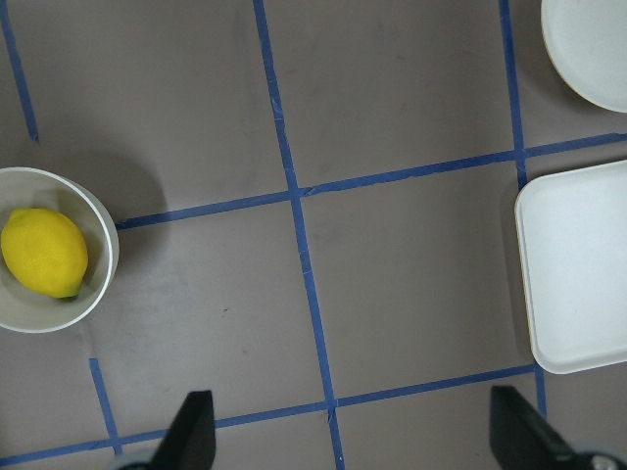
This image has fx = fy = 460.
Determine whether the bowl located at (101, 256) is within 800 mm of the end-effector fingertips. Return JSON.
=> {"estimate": true}
